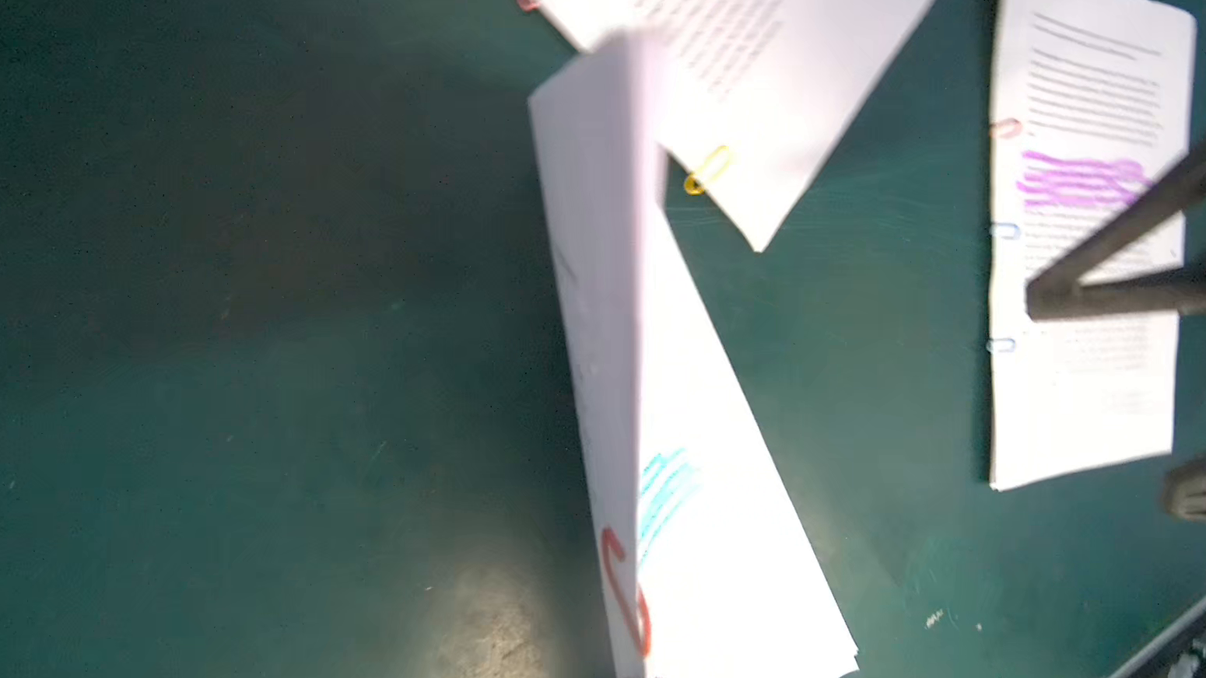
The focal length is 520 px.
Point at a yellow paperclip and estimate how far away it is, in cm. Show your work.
Pixel: (719, 161)
Edge pixels: (687, 193), (730, 150)
Apparent span = √((730 − 687)² + (193 − 150)²) = 61 px
Real span ≈ 2.9 cm
Distance from the camera = focal length × real span ÷ apparent span = 520 × 2.9 ÷ 61 = 24.7 cm
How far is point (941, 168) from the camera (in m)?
0.291
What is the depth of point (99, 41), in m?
0.161
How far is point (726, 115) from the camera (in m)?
0.239
